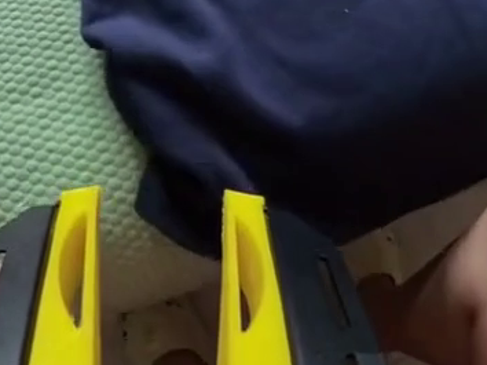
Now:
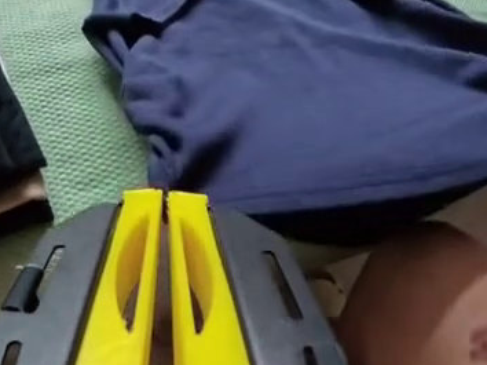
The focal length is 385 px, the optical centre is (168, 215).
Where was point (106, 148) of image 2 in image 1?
[56, 34]
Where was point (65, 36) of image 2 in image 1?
out of view
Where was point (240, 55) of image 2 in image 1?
out of view
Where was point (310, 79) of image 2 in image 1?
out of view
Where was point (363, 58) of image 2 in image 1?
out of view
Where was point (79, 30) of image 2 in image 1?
out of view
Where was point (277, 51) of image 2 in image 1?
out of view
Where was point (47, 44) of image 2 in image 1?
out of view
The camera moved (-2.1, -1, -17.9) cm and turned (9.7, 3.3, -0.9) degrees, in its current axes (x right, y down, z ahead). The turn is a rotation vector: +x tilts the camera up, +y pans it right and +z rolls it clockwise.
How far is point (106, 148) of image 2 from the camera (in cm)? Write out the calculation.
Same point in image 1: (56, 34)
Lens distortion: too large to triangulate
Estimated depth ≈ 44.6 cm
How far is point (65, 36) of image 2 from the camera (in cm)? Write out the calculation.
Same point in image 1: out of view, so can't triangulate
Estimated depth ≈ 48.5 cm
